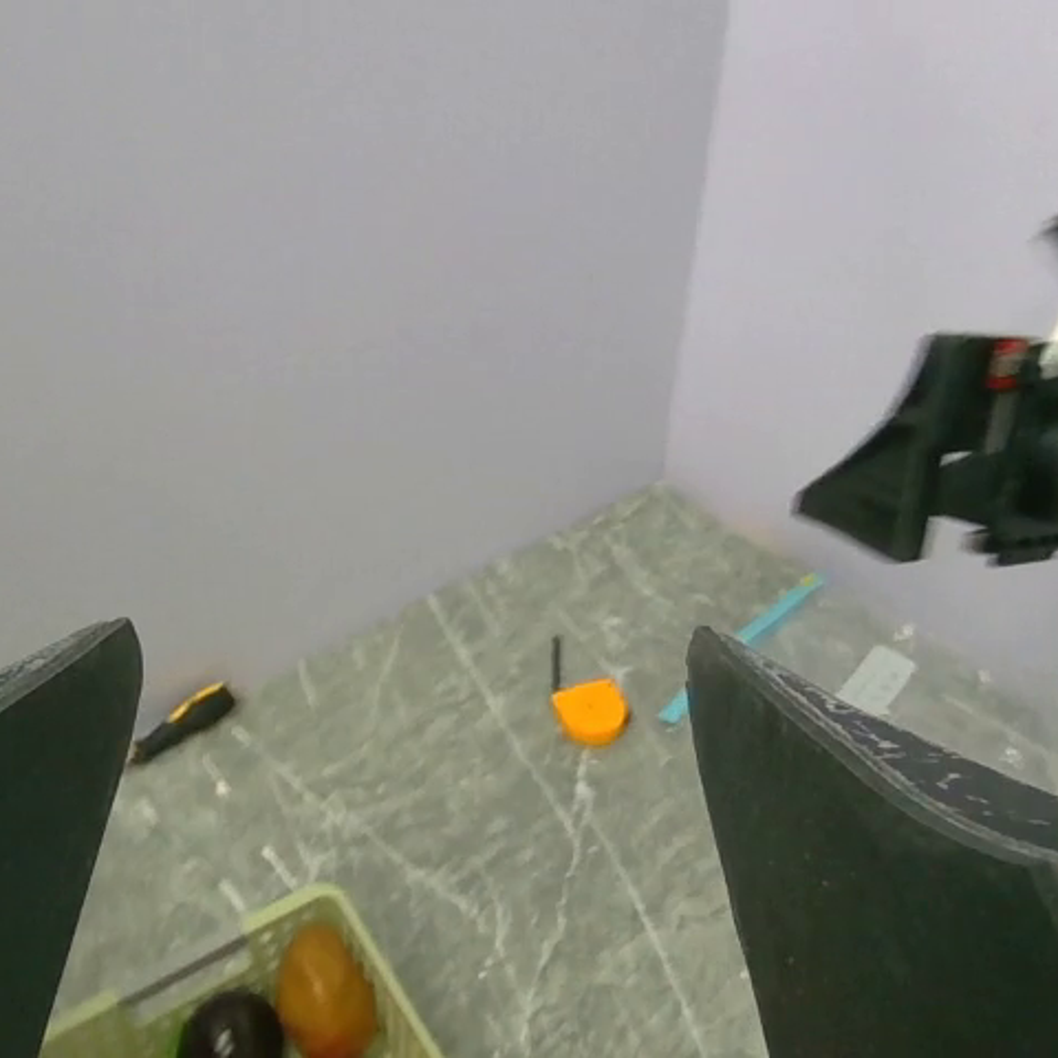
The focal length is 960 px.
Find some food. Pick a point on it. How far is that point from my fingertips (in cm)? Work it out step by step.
Where the fingertips would meet: at (410, 647), depth ≈ 14.9 cm
Food: at (325, 992), depth ≈ 55.8 cm
Ahead = object depth − fingertip depth = 55.8 − 14.9 = 40.9 cm
Right of the fingertips ≈ -6.7 cm
Down from the fingertips ≈ 25.2 cm
Straight-line distance = √(ahead² + right² + down²) = √(40.9² + (-6.7)² + 25.2²) = 48.5 cm
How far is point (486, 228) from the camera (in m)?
0.778
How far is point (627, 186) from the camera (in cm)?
85.3
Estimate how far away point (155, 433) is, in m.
0.683
